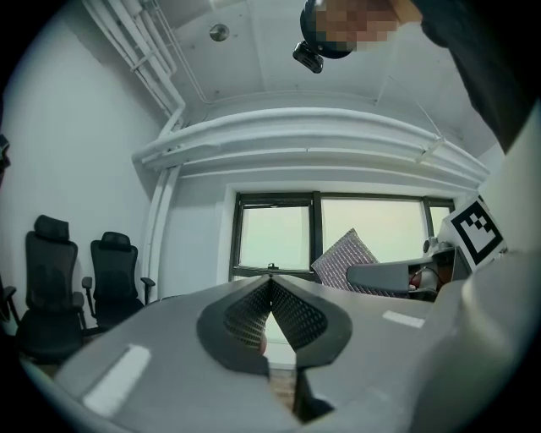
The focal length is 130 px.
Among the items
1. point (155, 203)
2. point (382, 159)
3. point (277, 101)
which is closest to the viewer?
point (382, 159)

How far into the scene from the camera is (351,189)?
1.248m

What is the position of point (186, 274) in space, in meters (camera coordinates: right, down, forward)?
(-0.867, 0.622, 1.107)

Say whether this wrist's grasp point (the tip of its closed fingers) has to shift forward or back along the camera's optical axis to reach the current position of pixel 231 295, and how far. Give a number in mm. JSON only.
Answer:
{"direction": "back", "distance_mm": 39}

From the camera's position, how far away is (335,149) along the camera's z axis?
0.991 meters

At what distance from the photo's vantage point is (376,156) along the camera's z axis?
100.4cm

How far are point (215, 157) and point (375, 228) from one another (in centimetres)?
195.8

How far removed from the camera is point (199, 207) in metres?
1.275

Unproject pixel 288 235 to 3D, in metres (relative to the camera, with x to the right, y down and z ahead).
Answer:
(0.206, 0.234, 1.395)

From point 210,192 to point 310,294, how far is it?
1428mm

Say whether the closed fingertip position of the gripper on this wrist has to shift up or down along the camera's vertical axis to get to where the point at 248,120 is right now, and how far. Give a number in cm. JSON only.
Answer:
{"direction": "up", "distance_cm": 70.1}

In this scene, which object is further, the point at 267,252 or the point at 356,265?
the point at 267,252

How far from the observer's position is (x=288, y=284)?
8.9 cm

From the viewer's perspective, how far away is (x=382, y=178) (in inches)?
40.10

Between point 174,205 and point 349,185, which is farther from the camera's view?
point 174,205

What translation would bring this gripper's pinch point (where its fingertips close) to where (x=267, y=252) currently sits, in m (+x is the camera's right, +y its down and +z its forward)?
(-0.038, 0.373, 1.281)

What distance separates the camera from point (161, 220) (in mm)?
1089

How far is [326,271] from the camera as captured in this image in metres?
0.168

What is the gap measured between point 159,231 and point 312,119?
1661mm

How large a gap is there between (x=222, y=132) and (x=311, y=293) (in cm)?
109.2

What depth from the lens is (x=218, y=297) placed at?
6.8cm

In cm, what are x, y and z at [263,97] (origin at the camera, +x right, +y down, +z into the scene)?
(-9.5, -162.0, 139.2)

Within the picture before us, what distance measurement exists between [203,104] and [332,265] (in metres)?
2.463

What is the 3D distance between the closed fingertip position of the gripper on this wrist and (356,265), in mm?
104

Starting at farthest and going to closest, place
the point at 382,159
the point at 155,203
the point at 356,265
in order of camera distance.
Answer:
the point at 155,203, the point at 382,159, the point at 356,265

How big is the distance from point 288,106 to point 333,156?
33.42 inches

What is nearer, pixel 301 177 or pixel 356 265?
pixel 356 265
